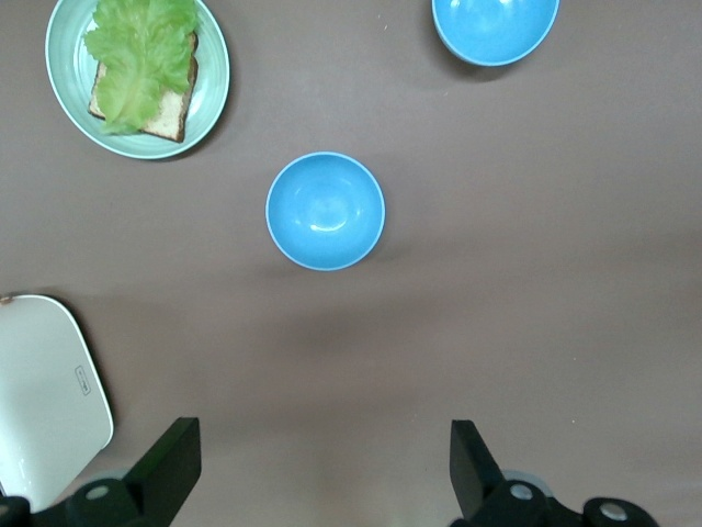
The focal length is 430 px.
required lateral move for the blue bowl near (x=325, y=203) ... Left.
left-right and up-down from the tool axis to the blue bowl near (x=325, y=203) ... Left by 2.5 cm; up by 10.9 cm.
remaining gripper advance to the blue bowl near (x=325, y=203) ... 35.9 cm.
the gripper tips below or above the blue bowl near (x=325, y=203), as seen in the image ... Below.
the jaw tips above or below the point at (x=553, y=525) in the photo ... Above.
